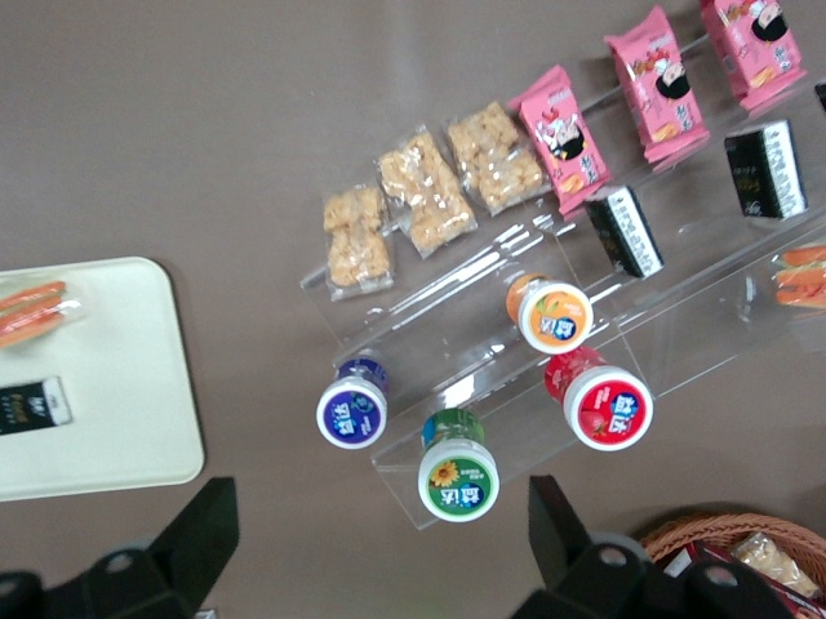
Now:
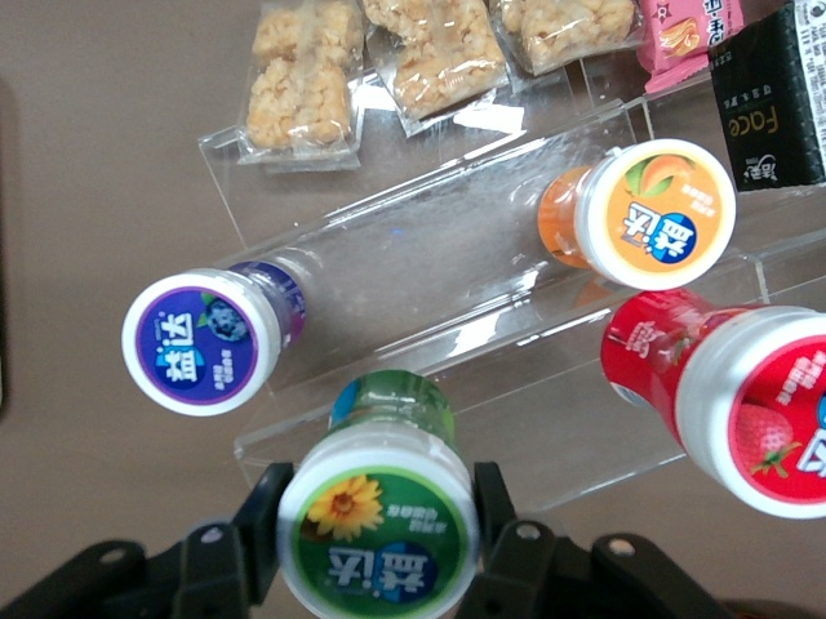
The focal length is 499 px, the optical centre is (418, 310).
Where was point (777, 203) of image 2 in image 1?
[664, 249]
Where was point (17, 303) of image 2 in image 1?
[203, 395]
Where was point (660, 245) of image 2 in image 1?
[559, 333]
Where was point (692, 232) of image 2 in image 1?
[573, 324]
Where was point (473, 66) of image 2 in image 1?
[455, 220]
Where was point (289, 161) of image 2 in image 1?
[359, 292]
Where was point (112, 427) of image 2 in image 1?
[272, 461]
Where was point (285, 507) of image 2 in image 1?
[420, 478]
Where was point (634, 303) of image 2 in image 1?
[554, 359]
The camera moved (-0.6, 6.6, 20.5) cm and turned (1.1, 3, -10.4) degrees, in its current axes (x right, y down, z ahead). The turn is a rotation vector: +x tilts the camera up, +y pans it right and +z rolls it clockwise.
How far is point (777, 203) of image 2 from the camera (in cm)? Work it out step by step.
Match in image 1: (664, 249)
Lens distortion: small
Corrected for the turn = (664, 249) rotated by (-1.1, -3, 10.4) degrees = (638, 302)
Shift in x = 638 − 777 = -139 px
Pixels from centre = 638 − 418 = 220 px
Depth = (focal length × move right − pixels from centre × move ahead) ÷ shift = (499 × (-0.6) − 220 × 20.5) ÷ (-139) = (-299.4 − 4510) ÷ (-139) = -4809.4 ÷ (-139) = 34.6 cm
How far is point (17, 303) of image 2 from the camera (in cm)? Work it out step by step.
Match in image 1: (203, 395)
Lens distortion: small
Corrected for the turn = (203, 395) rotated by (-1.1, -3, 10.4) degrees = (158, 363)
Shift in x = 158 − 17 = 141 px
Pixels from centre = 158 − 418 = -260 px
Depth = (focal length × move right − pixels from centre × move ahead) ÷ shift = (499 × (-0.6) − (-260) × 20.5) ÷ 141 = (-299.4 − (-5330)) ÷ 141 = 5030.6 ÷ 141 = 35.7 cm
